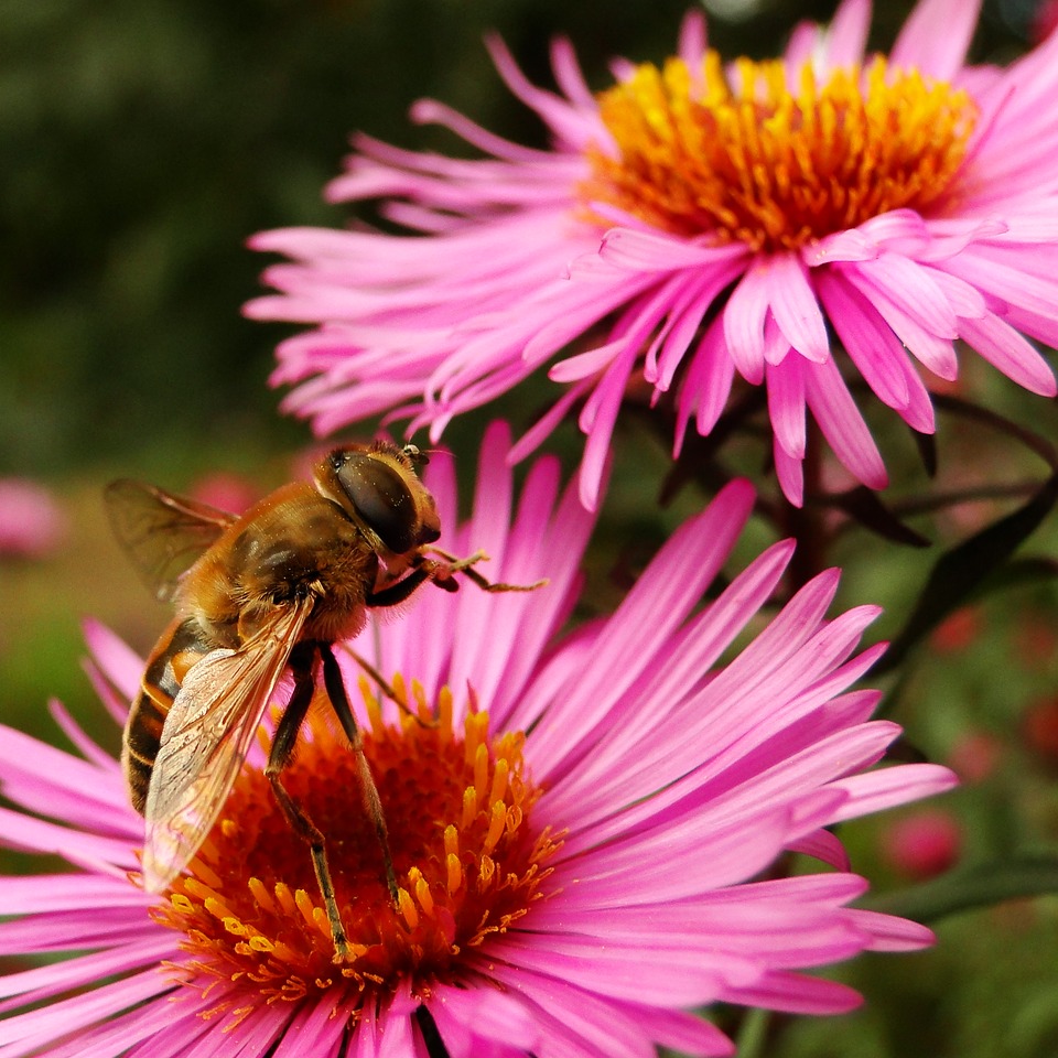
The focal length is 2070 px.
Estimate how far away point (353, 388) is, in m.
0.059
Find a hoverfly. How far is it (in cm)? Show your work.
Position in the image: (265, 633)
Edge pixels: (146, 886), (362, 446)
Size in the image = √((362 - 146)² + (886 - 446)²) = 490 px
Actual size ≈ 1.3 cm
Distance from the camera = focal length · actual size / size in the image = 2070 · 1.3 / 490 = 5.5 cm
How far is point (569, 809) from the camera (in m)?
0.055
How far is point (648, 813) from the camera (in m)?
0.052
